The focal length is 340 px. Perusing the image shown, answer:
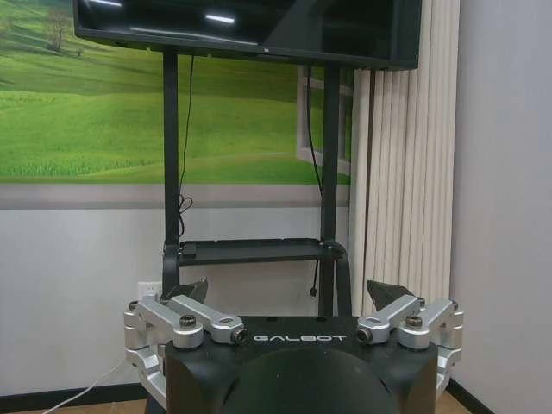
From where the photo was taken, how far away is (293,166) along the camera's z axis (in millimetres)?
1239

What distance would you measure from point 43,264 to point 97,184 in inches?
12.75

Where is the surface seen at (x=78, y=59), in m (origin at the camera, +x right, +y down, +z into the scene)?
(-0.616, -0.480, 1.072)

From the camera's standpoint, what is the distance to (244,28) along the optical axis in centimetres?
91.9

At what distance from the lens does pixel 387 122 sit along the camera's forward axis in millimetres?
1138

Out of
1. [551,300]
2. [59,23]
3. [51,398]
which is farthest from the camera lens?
[51,398]

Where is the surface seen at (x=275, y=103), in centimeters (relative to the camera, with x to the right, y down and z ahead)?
(1.5, -37.7, 120.3)

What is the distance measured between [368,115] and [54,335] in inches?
51.56

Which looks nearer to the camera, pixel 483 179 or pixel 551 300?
pixel 551 300

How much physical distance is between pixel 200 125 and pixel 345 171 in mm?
554

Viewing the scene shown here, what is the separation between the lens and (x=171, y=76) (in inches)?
39.41

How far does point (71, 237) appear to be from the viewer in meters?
1.125

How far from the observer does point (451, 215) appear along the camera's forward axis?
1.212 meters

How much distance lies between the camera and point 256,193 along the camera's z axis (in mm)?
1225

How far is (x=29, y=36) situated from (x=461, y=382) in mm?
1876

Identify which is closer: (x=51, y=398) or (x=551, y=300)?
(x=551, y=300)

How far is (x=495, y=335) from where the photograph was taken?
1.089m

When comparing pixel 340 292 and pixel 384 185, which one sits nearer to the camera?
pixel 340 292

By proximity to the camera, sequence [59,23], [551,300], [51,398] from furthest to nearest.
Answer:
[51,398], [59,23], [551,300]

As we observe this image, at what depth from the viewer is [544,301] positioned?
0.933 meters

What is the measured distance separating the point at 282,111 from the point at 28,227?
938 millimetres

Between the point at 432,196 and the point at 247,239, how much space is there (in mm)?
674

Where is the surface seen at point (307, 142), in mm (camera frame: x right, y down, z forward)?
(132, -245, 1238)
